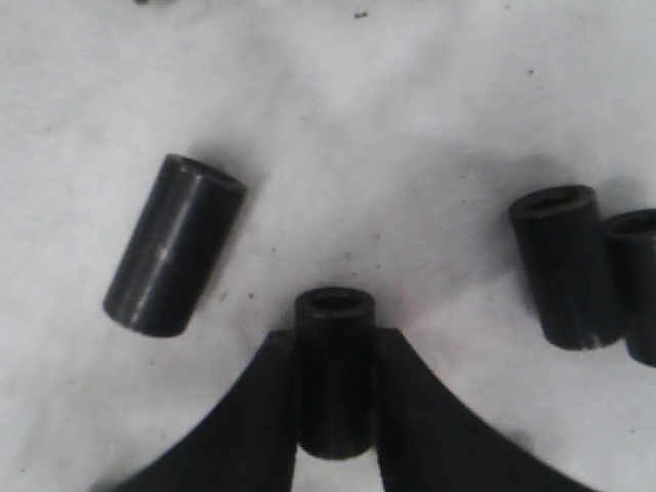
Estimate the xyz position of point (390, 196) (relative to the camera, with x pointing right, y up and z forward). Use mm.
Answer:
(14, 7, 119)

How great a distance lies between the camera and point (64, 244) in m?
0.11

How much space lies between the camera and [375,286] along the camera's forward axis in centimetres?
12.4

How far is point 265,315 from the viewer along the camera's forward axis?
0.12 metres

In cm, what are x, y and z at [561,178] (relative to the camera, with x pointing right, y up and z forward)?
(5.7, 1.1, 12.4)

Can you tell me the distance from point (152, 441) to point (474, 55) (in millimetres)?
119

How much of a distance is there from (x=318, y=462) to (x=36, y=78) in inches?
4.37

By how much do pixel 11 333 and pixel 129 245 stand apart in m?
0.04

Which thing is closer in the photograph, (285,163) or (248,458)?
(248,458)

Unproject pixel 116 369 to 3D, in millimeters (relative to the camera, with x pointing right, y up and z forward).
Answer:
(-50, -34, 119)

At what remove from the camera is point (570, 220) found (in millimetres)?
107

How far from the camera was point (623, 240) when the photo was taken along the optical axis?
0.11 meters

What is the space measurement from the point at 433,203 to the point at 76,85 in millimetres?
82

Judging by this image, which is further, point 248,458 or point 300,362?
point 300,362

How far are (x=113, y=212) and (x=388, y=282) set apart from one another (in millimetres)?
65

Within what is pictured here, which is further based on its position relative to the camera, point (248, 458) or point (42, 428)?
point (42, 428)

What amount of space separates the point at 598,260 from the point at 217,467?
0.284ft

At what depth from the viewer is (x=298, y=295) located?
121 mm

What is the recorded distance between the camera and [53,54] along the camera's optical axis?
103mm

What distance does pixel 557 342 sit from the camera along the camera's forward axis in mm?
116

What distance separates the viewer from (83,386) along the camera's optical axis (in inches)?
4.68
